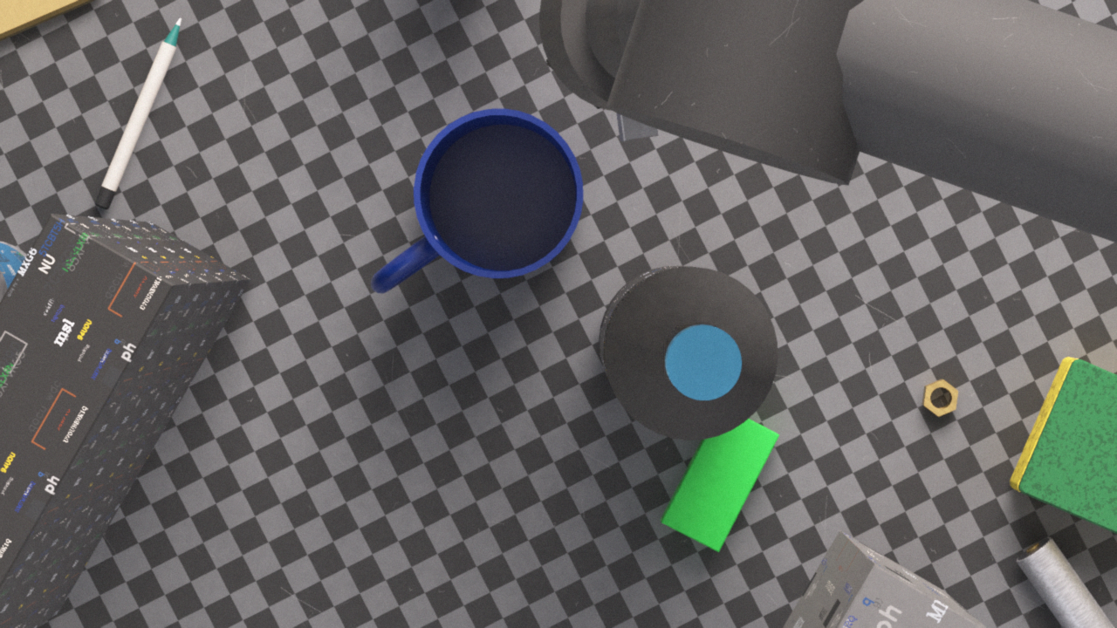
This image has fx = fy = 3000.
Q: how far away is the pen at (138, 119) from the camera in this shot
Use a full sentence.
A: The pen at (138, 119) lies at roughly 1.49 m from the camera.
Q: what is distance between the block at (718, 483) and the nut at (949, 405)
Use a full sentence.
A: The distance from the block at (718, 483) to the nut at (949, 405) is 0.12 m.
Q: depth from camera for the mug at (491, 198)
Use a full sentence.
A: In camera coordinates, the mug at (491, 198) has a depth of 1.49 m.
Q: What is the distance between the camera and the block at (718, 483)? Use a full sentence.
A: Relative to the camera, the block at (718, 483) sits at a depth of 1.48 m.
Q: Has the nut at (949, 405) got more than 0.9 m of space between it and the camera?
A: yes
